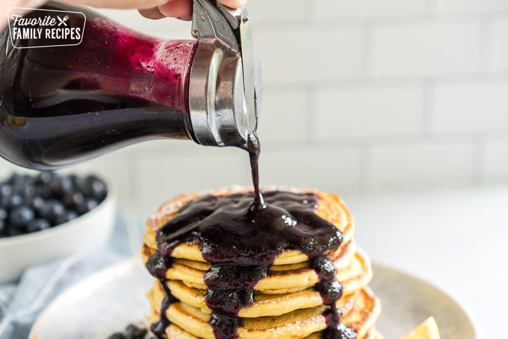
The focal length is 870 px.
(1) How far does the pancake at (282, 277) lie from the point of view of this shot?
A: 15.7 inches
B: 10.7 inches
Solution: A
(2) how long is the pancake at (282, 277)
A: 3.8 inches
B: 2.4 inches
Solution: A
